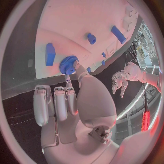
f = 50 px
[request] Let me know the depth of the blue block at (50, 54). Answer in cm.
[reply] 5.4 cm
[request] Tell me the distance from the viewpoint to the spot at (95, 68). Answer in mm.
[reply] 359 mm
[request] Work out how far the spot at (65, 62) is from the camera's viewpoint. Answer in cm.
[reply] 10.8 cm
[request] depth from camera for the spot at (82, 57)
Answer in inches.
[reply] 5.9 in
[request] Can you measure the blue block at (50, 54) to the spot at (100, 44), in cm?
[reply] 14.4 cm
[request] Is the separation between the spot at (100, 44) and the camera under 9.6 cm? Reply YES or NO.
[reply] NO
